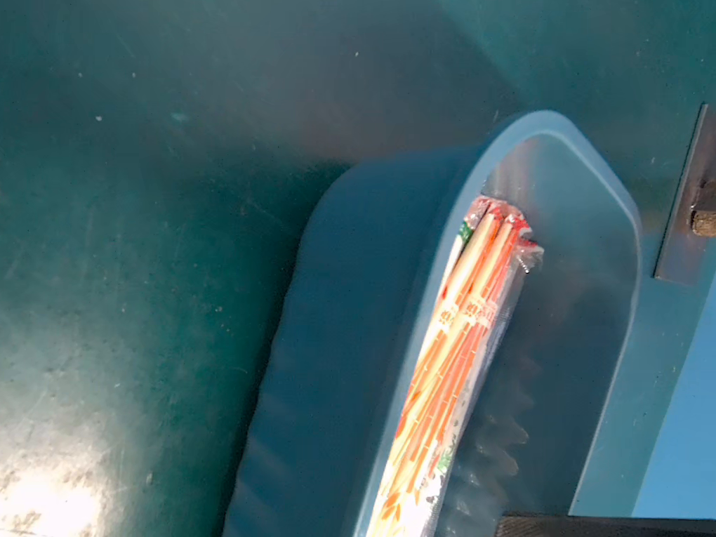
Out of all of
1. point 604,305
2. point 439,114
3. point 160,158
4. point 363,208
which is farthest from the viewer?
point 604,305

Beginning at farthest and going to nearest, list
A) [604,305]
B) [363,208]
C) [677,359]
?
[677,359] → [604,305] → [363,208]

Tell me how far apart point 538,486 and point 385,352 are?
0.163 m

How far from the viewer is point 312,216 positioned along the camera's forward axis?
16.3cm

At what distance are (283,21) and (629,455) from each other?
59.0cm

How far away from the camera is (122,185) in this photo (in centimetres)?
11.8

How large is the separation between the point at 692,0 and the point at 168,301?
16.97 inches

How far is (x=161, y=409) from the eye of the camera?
0.458 feet

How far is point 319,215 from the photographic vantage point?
0.159 meters

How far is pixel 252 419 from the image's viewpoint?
0.170m

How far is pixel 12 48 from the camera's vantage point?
0.094 meters

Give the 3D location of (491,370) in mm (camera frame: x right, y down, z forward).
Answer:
(66, 51, 268)

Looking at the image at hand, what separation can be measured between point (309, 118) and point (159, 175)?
0.059 m

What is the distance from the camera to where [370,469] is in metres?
0.120

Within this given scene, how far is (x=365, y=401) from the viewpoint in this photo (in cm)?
12.8

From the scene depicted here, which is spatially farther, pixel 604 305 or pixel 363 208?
pixel 604 305

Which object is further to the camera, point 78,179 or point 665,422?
point 665,422

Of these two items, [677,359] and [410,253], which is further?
[677,359]

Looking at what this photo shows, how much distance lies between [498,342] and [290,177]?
5.50 inches

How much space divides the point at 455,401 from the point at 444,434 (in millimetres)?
15

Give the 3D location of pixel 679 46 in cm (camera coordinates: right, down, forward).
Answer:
(21.8, -14.7, 40.8)

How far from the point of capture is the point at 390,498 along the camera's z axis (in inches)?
8.27

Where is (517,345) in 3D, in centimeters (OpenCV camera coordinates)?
(7.6, 3.7, 26.3)
